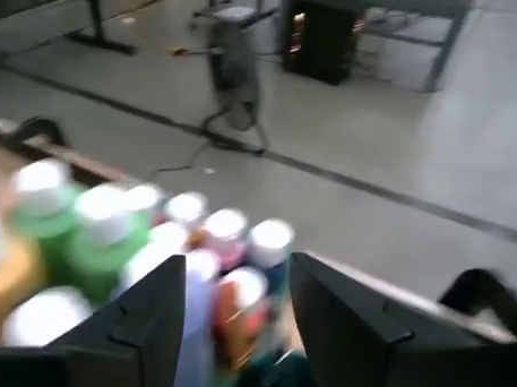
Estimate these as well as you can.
The bottle caps at [229, 231] is located 16 cm from the end effector's fingertips.
